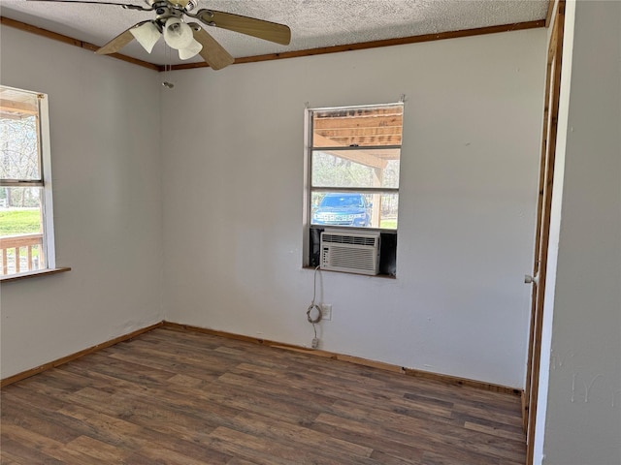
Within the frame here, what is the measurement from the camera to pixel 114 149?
3.61 m

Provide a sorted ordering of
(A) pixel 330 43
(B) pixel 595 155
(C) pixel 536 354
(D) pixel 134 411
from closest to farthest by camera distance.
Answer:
(B) pixel 595 155 → (C) pixel 536 354 → (D) pixel 134 411 → (A) pixel 330 43

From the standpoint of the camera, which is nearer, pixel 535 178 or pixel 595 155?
pixel 595 155

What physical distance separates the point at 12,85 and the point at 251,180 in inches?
70.0

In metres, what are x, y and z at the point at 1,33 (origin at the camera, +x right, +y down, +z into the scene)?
(-1.99, -1.28, 2.77)

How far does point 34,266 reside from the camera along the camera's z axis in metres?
3.16

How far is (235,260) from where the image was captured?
383cm

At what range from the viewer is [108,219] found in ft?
11.8

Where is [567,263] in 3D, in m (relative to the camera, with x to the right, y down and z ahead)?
(0.77, 0.09, 1.29)

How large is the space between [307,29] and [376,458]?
8.75 feet

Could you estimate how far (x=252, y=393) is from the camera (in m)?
2.89

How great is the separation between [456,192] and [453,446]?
1.61m

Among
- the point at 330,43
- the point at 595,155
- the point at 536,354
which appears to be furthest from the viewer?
the point at 330,43

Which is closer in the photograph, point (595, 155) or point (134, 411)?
point (595, 155)

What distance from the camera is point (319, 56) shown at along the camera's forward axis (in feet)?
11.0

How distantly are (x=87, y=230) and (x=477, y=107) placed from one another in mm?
3069

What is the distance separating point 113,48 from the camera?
2213mm

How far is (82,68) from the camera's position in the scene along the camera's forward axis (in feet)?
10.8

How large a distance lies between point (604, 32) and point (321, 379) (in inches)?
103

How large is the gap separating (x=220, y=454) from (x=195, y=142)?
263 centimetres

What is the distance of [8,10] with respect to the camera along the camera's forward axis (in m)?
2.65

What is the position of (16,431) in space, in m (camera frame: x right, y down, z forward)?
(-1.64, 1.11, 2.39)

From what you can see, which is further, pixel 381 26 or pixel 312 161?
pixel 312 161
